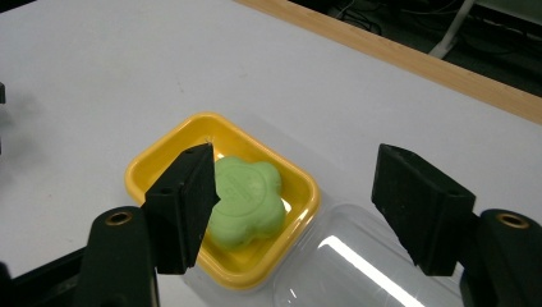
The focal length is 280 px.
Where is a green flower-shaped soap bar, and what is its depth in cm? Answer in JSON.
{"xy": [247, 200], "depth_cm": 17.8}
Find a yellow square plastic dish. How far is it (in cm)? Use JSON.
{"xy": [159, 159], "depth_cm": 22.1}
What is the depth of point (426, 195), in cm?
7.6
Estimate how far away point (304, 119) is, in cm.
27.9
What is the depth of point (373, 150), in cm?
25.8
